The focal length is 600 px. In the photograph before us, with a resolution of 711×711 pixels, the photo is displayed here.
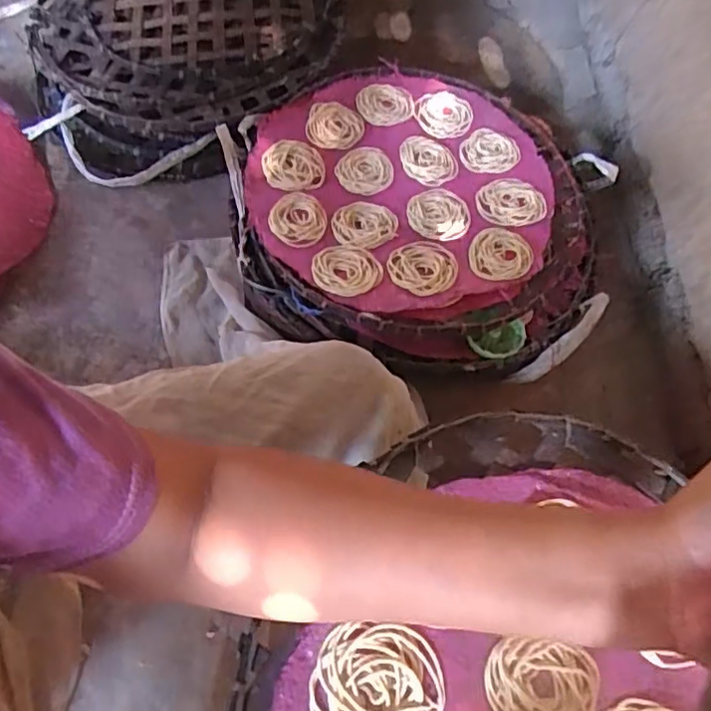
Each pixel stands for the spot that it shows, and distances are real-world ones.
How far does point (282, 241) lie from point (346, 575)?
1.385 feet

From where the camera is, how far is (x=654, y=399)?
2.676ft

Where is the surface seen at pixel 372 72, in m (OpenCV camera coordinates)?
(0.022, -0.363, 0.757)

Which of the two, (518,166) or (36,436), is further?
(518,166)

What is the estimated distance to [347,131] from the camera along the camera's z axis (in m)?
0.721

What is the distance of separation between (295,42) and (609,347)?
57.2 centimetres

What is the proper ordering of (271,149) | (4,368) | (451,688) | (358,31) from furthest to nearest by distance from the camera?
1. (358,31)
2. (271,149)
3. (451,688)
4. (4,368)

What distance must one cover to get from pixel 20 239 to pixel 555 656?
69.5 cm

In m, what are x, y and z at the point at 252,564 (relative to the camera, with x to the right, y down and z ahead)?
(-0.051, 0.102, 0.298)

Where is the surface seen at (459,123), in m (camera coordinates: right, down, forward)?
(0.130, -0.292, 0.755)

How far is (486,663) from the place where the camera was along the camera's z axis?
0.382 metres

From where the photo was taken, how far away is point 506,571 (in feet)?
0.947

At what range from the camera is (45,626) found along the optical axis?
381mm

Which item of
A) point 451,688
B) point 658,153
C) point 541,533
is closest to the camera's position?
point 541,533

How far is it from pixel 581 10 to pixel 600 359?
26.55 inches

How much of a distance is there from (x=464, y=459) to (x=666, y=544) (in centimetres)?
17.4

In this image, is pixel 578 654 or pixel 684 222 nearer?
pixel 578 654

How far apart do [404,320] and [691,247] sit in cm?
40.2

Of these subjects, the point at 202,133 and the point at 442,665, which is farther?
the point at 202,133

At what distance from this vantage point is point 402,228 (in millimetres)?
672

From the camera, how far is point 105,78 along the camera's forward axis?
0.739m

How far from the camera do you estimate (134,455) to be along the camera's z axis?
266 mm

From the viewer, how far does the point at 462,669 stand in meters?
0.379
